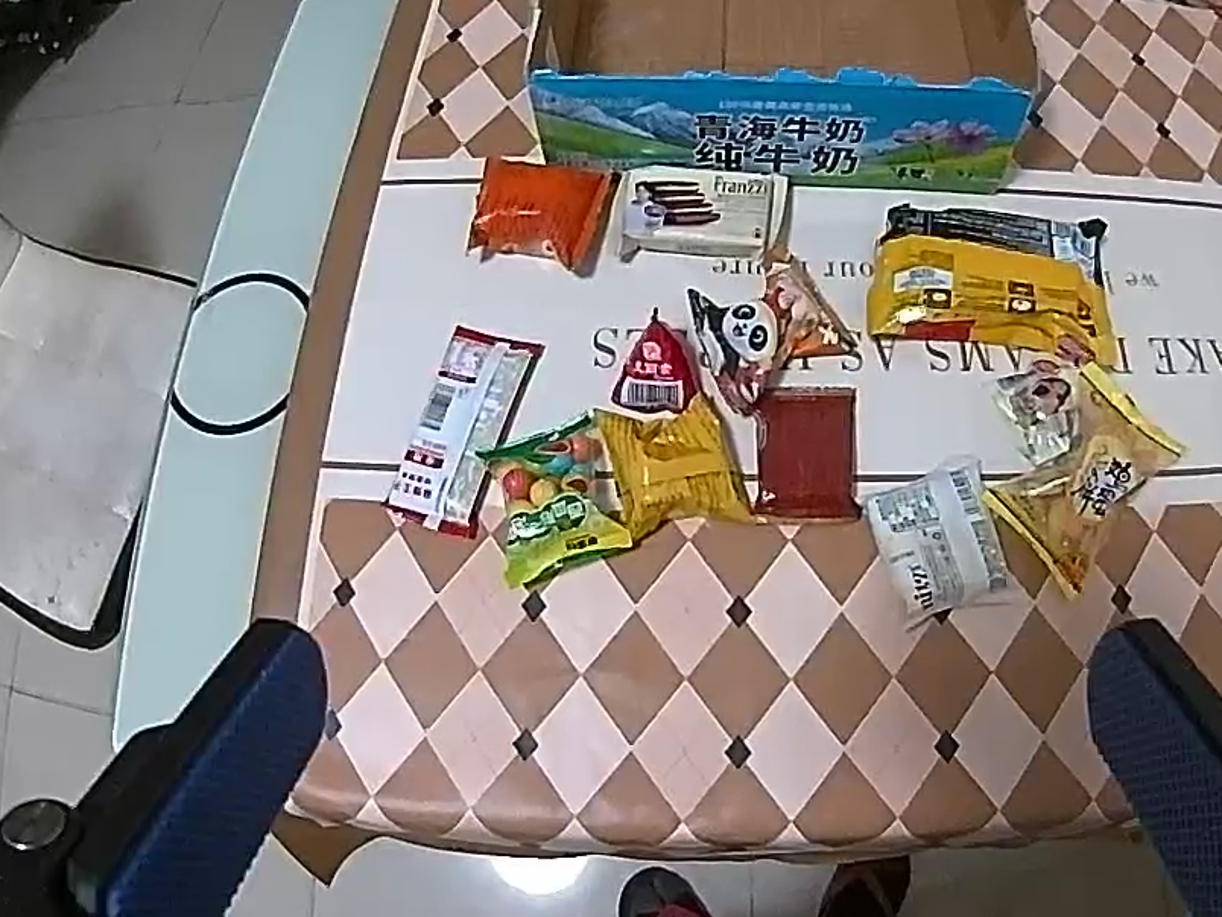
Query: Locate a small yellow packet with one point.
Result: (683,469)
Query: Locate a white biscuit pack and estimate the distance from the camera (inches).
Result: (705,215), 18.5 in
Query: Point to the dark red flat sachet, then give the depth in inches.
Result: (807,453), 16.7 in
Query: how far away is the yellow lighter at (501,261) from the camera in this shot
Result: This image doesn't seem to have a yellow lighter in it.
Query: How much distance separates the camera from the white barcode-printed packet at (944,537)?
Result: Approximately 15.6 in
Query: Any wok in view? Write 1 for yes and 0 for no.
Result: 0
